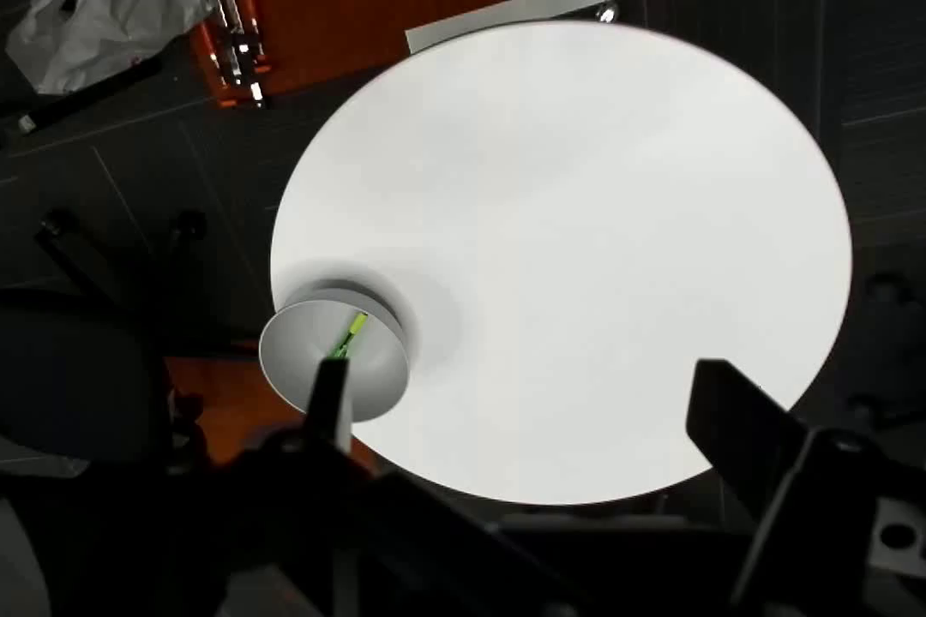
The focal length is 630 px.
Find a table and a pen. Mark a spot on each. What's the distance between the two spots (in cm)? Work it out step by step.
Table: pixel (574, 258), depth ≈ 64.8 cm
Pen: pixel (357, 325), depth ≈ 72.4 cm
Difference in the image plane ≈ 23.9 cm
Depth difference = 72.4 − 64.8 = 7.6 cm
Distance = √(difference in the image plane² + depth difference²) = √(23.9² + 7.6²) = 25.1 cm
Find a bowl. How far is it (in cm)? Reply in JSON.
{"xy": [292, 361], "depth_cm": 73.7}
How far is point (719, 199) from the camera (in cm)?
59.6
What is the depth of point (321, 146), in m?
0.622
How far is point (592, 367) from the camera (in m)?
0.719
